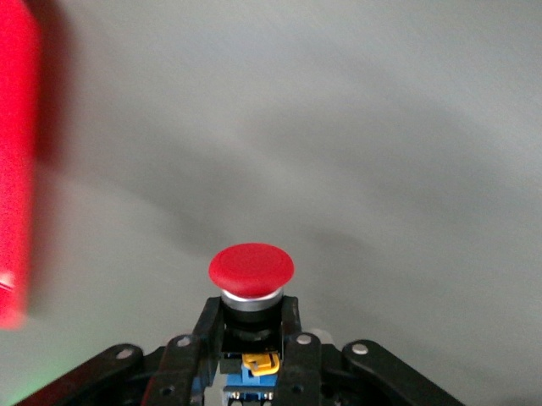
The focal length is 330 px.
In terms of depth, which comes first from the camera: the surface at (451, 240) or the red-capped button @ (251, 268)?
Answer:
the red-capped button @ (251, 268)
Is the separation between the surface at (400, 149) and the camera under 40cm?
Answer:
yep
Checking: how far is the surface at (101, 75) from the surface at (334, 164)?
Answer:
approximately 16.8cm
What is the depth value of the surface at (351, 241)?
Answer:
approximately 24.2cm
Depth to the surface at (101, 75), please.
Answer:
approximately 21.9cm
